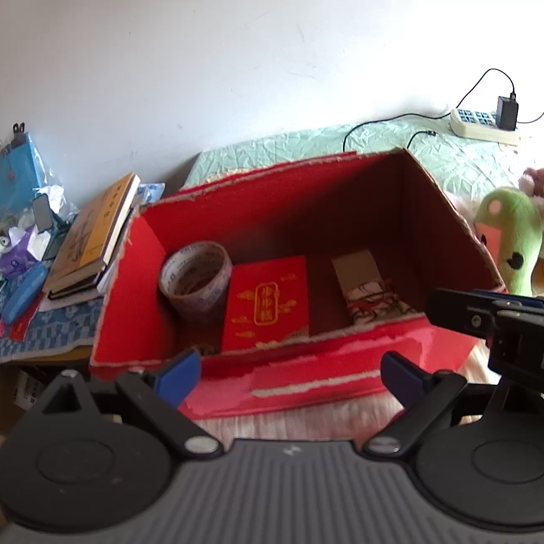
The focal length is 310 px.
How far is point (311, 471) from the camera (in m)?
0.05
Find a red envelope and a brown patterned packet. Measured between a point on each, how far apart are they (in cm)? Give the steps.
Red envelope: at (270, 301), depth ≈ 29.8 cm
Brown patterned packet: at (368, 285), depth ≈ 31.0 cm
Gap across the image ≈ 10.0 cm
Depth gap = 31.0 − 29.8 = 1.2 cm
Distance = √(gap across the image² + depth gap²) = √(10.0² + 1.2²) = 10.1 cm
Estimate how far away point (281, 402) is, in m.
0.25
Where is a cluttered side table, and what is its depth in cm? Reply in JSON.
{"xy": [34, 335], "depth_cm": 40.9}
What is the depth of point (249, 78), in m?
0.54
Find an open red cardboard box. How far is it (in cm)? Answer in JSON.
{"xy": [243, 218], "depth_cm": 33.4}
